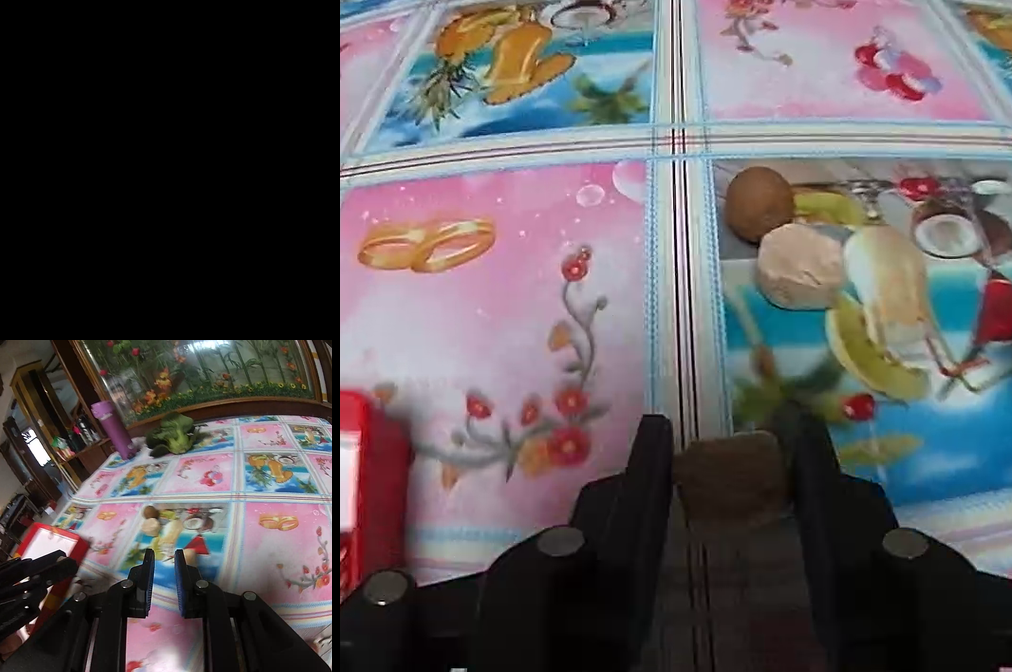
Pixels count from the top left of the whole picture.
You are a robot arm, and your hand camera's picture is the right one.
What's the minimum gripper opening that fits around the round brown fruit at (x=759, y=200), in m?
0.023m.
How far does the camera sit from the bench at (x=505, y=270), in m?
0.174m.
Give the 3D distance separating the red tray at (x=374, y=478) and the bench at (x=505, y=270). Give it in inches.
3.2in.
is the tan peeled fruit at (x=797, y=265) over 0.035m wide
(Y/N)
N.
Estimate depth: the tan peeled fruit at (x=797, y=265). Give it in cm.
16.2cm.
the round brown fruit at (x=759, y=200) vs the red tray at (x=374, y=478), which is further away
The round brown fruit.
